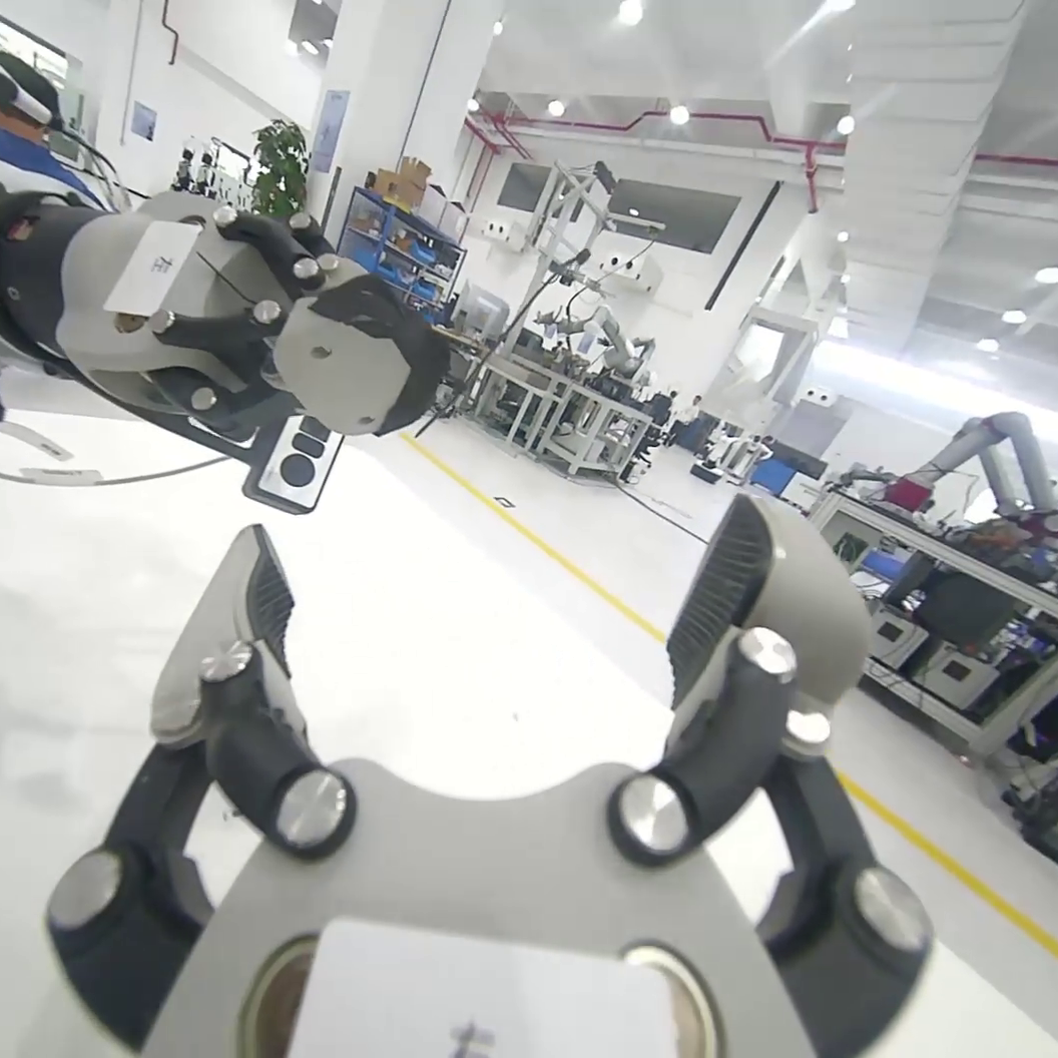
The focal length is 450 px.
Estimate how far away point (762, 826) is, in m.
0.38
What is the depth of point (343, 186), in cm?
445.6
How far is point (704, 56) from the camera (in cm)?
460.0
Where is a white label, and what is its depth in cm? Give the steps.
Location: (490, 992)
Edges: (305, 988), (671, 988)
Size in the image = 671 - 305 = 366 px
Real size ≈ 3.6 cm
Distance = focal length · real size / size in the image = 450 · 3.6 / 366 = 4.4 cm
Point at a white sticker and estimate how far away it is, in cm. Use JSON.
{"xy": [153, 263], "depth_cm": 14.9}
